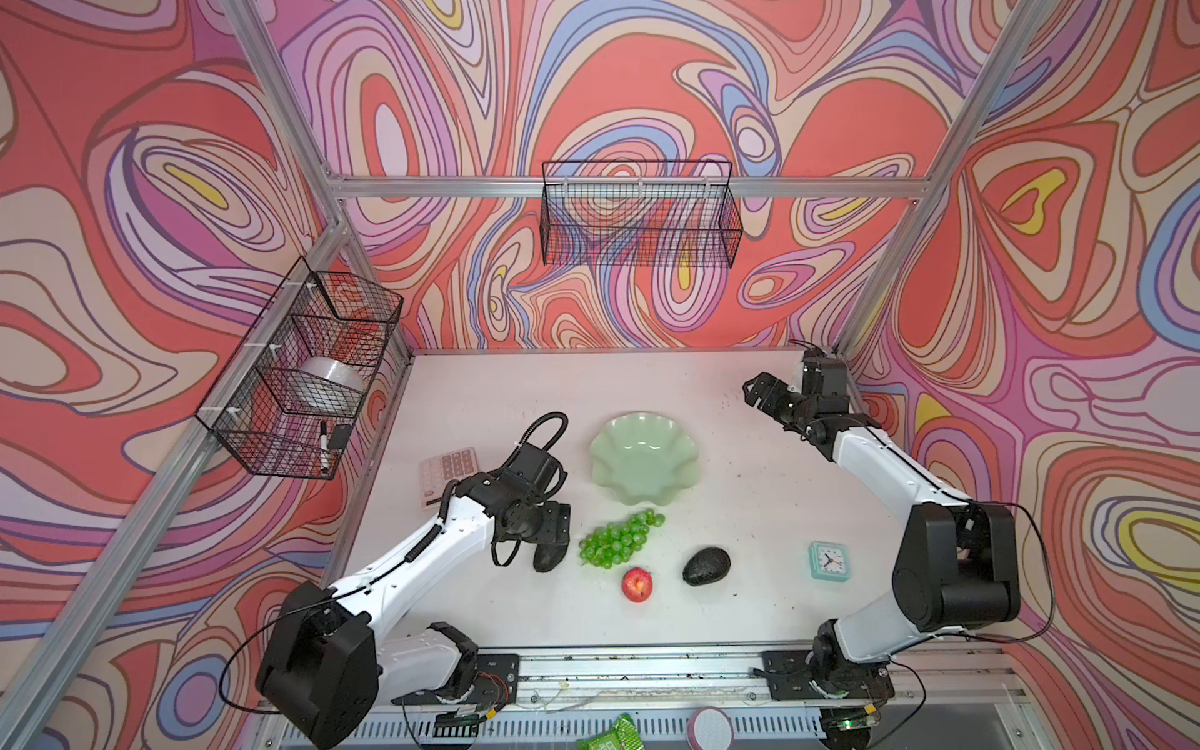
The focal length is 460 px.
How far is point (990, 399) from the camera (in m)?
0.792
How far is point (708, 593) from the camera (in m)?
0.839
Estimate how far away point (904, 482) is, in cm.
52.8
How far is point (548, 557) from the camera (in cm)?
83.3
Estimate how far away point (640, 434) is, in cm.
101.9
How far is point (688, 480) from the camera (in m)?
0.975
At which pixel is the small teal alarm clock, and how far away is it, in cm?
(829, 560), 85.8 cm
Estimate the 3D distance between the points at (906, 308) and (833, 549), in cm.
58.1
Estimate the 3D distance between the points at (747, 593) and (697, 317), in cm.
68.0
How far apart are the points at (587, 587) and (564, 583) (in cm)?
4.3
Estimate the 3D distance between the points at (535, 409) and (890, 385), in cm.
84.8
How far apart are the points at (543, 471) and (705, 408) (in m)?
0.562
